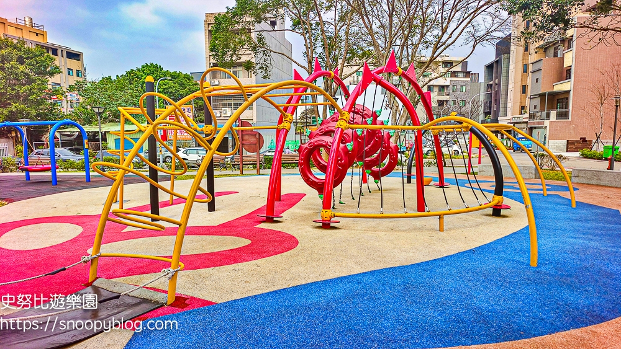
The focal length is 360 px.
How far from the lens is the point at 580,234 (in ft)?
18.6

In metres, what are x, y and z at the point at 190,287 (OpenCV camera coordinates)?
(-1.20, 1.13, 3.62)

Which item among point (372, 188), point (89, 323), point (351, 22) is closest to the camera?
point (89, 323)

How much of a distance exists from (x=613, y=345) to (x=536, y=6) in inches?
492

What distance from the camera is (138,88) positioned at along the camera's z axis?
36.6 metres

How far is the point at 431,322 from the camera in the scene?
2.90 meters

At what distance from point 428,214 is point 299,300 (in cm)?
302

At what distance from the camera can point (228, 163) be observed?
20406mm

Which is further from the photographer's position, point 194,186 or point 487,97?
point 487,97

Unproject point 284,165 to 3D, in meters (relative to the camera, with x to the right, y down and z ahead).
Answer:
(-1.47, -0.50, 20.73)

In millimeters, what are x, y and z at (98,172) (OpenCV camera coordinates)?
(-1844, -22, 3154)

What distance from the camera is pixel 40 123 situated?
41.2 feet

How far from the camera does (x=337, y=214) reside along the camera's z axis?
224 inches

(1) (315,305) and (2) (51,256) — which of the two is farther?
(2) (51,256)

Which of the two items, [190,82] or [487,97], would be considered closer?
[190,82]

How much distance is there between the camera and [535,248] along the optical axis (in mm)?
4141

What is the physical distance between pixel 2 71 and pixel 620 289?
38.8 m

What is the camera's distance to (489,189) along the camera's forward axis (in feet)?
35.8

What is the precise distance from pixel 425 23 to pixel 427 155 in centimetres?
1353

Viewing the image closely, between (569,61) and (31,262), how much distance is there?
142 feet

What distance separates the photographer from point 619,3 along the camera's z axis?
65.0 feet

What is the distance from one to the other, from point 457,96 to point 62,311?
66.4 meters

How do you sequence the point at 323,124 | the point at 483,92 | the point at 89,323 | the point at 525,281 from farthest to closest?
the point at 483,92, the point at 323,124, the point at 525,281, the point at 89,323
